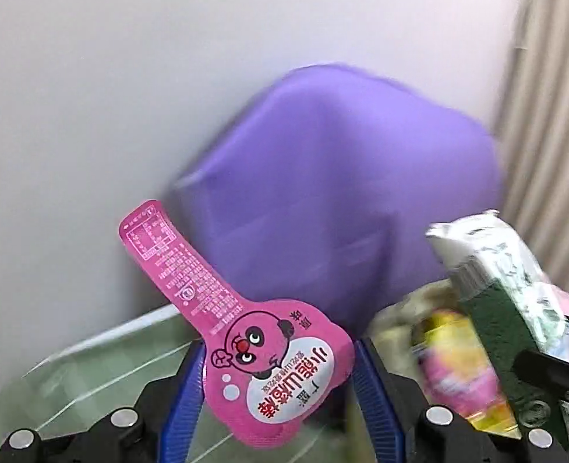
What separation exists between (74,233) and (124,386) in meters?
0.128

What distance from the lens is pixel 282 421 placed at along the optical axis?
4.38 inches

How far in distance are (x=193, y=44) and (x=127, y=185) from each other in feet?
0.396

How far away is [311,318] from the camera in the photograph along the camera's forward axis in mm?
129

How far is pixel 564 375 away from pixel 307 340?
0.141 metres

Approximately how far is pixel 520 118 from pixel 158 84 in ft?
5.147

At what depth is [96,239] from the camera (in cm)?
24.2

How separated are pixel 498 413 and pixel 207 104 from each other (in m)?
0.333

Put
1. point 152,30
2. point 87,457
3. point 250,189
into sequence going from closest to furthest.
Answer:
point 87,457 → point 152,30 → point 250,189

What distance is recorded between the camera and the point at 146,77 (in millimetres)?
227

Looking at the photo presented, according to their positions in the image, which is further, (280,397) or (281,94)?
(281,94)

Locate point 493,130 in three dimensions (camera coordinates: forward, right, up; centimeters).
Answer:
(135.9, 92.6, 46.8)

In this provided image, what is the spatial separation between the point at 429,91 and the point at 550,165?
1.005 meters

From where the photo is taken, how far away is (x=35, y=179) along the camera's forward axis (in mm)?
189

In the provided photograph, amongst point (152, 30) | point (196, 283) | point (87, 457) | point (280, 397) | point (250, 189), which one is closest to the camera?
point (87, 457)

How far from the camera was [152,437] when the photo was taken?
7.0 cm

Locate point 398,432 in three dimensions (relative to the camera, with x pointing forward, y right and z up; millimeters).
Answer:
(72, 28, -47)

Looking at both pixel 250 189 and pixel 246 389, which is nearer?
pixel 246 389

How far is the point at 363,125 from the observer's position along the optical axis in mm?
361

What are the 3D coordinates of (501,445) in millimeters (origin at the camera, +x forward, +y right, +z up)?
(65, 55, -52)

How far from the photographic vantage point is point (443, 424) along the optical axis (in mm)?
69

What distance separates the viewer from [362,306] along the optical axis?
1.260 feet
